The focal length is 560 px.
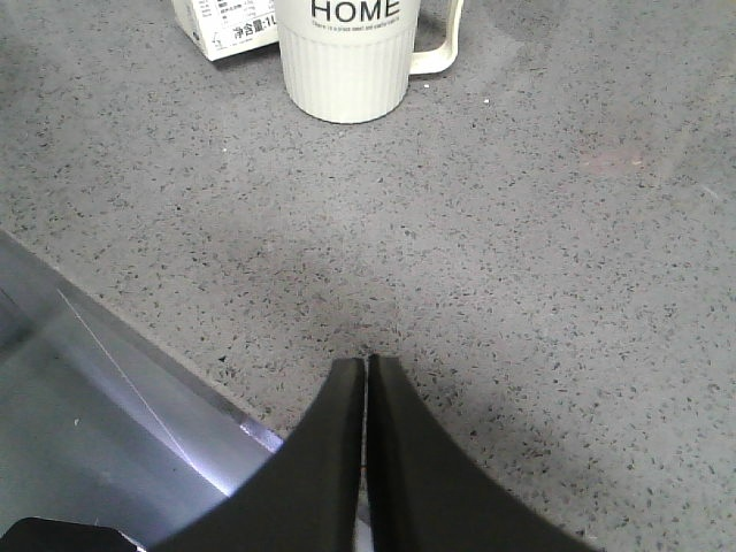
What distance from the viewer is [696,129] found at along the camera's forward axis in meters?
0.35

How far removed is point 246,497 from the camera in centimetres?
6.7

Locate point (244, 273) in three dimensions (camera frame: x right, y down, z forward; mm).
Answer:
(-58, 5, 273)

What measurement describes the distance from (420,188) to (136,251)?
0.15 metres

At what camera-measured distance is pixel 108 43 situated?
370mm

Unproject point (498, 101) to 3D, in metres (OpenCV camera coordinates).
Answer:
(0.083, -0.100, 0.353)

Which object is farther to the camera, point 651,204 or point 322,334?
point 651,204

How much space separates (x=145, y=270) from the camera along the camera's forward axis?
27.2cm

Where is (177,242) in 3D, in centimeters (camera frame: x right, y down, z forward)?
(-9.3, -1.0, 28.2)

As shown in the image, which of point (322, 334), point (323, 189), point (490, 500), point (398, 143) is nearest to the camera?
point (490, 500)

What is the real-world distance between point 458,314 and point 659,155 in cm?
16.8

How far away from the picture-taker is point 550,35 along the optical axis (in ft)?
1.30

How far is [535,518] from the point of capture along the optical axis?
0.06 m

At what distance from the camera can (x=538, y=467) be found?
8.92 inches

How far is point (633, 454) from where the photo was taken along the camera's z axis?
231 mm

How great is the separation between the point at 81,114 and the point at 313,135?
0.14 m

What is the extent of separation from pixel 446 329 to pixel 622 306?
86 millimetres

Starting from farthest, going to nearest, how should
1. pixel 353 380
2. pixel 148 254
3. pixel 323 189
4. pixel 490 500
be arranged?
pixel 323 189, pixel 148 254, pixel 353 380, pixel 490 500

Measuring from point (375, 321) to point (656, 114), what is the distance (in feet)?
0.76

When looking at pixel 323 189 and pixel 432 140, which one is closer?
pixel 323 189

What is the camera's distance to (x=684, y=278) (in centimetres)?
28.2

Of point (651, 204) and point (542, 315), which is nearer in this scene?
point (542, 315)

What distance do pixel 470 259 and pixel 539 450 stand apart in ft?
0.31
